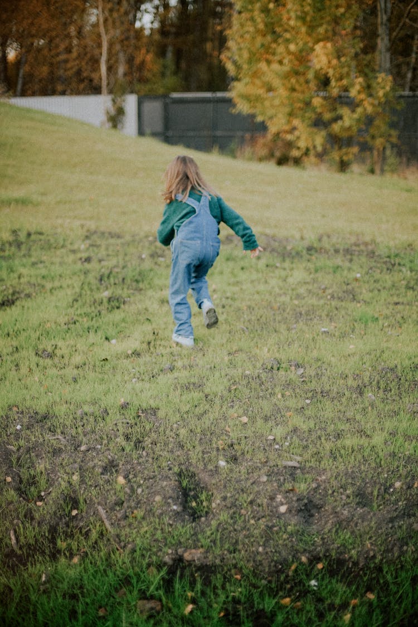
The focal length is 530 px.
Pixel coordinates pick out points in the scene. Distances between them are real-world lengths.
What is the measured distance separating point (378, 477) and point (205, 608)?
134 centimetres

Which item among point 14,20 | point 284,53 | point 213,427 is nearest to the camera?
point 213,427

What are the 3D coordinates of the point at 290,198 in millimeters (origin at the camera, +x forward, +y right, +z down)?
(12906, 2003, -2830)

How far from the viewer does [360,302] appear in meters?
6.29

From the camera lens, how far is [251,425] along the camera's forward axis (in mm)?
3705

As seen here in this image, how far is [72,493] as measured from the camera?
3047 mm

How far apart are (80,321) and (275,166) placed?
13.9 metres

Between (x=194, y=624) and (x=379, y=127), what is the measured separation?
56.3 ft

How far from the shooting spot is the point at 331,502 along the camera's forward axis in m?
2.93

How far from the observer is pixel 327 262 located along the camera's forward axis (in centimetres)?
789

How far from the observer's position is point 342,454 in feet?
11.0

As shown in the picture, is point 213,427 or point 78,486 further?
point 213,427

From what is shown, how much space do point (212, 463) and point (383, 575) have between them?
1.17 meters

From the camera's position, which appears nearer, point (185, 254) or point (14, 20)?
point (185, 254)

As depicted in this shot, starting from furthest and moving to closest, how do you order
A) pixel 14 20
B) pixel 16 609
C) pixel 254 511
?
pixel 14 20 > pixel 254 511 > pixel 16 609

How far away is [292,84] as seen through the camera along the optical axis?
16.4m

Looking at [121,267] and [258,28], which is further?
[258,28]

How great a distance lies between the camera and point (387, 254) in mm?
8352

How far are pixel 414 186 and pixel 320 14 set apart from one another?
573 cm

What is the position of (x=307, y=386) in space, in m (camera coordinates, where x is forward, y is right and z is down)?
(4.25, 0.80, 0.59)

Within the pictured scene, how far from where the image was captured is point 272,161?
20094mm

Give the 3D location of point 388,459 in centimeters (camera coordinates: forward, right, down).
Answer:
(331, 113, 92)

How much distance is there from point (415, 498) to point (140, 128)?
2307 centimetres
